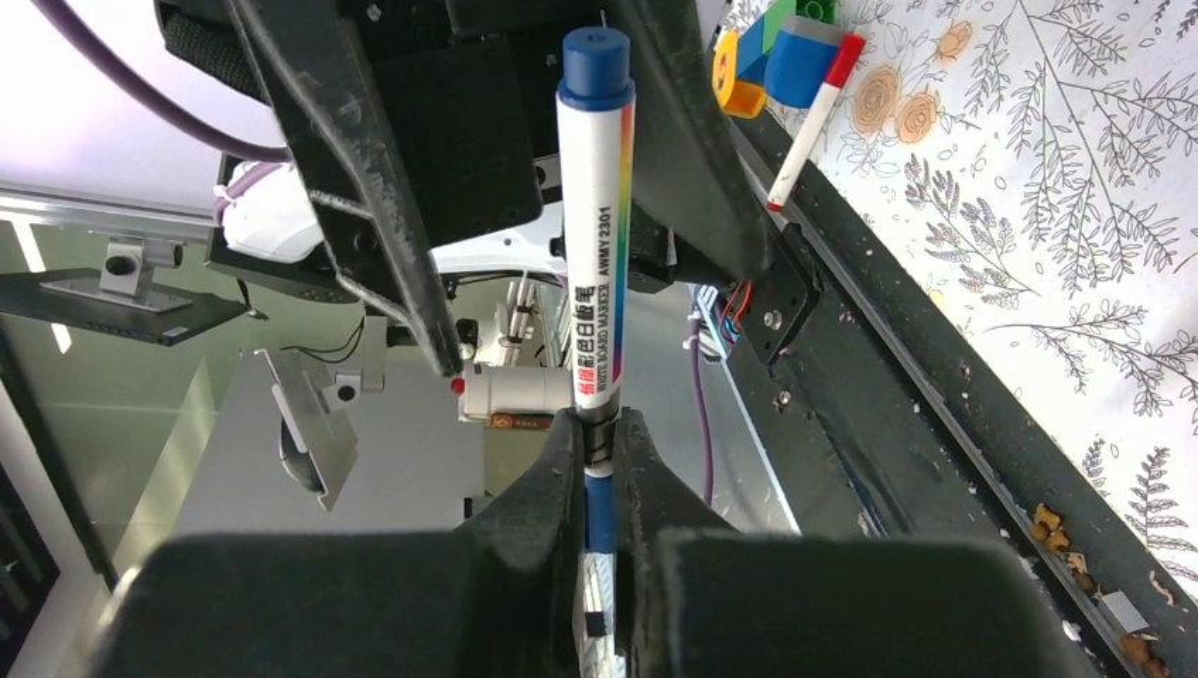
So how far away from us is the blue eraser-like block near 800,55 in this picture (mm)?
In camera coordinates, the blue eraser-like block near 800,55 has a depth of 387 millimetres.
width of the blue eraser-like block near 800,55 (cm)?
In reality, the blue eraser-like block near 800,55 is 4 centimetres wide.
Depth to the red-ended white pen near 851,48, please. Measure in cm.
Looking through the camera, the red-ended white pen near 851,48 is about 38 centimetres away.
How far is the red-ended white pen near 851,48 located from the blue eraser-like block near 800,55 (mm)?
The straight-line distance between the red-ended white pen near 851,48 and the blue eraser-like block near 800,55 is 30 millimetres.
